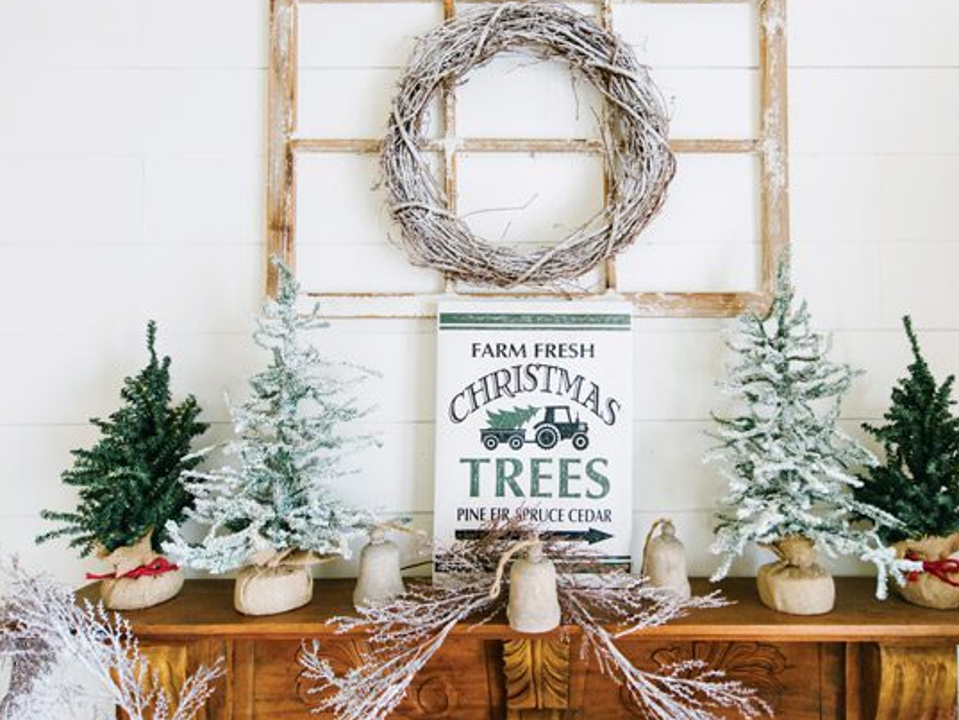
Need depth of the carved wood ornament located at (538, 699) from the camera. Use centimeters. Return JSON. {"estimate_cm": 135.8}
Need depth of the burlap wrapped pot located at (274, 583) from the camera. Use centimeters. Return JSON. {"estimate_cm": 134.7}
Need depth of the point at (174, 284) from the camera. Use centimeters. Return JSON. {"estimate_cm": 156.4}
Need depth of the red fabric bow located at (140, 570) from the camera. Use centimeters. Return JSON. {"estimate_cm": 136.3}
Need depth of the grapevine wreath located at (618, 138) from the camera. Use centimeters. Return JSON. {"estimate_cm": 155.1}
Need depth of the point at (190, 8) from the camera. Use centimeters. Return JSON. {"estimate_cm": 158.8}
